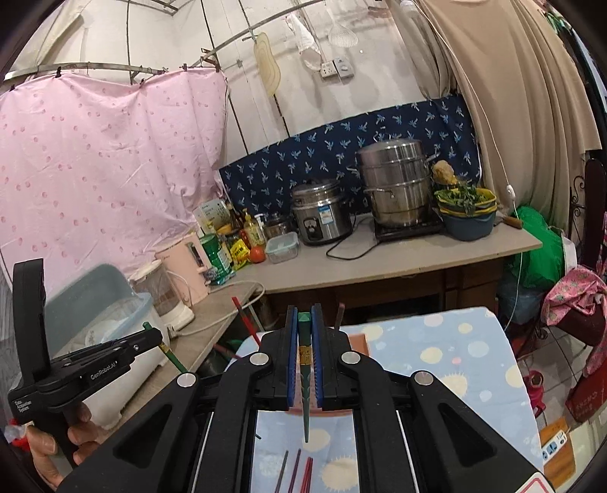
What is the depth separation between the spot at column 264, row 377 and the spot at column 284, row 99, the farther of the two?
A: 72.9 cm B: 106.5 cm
B
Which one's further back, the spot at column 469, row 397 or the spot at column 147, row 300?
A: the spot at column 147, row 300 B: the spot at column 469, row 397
A
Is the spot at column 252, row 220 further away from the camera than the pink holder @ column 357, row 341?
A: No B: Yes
B
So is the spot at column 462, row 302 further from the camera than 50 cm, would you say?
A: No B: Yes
B
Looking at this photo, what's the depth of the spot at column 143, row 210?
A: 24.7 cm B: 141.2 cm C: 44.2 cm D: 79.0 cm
D
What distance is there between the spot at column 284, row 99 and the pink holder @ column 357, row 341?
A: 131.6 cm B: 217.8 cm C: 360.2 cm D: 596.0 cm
A
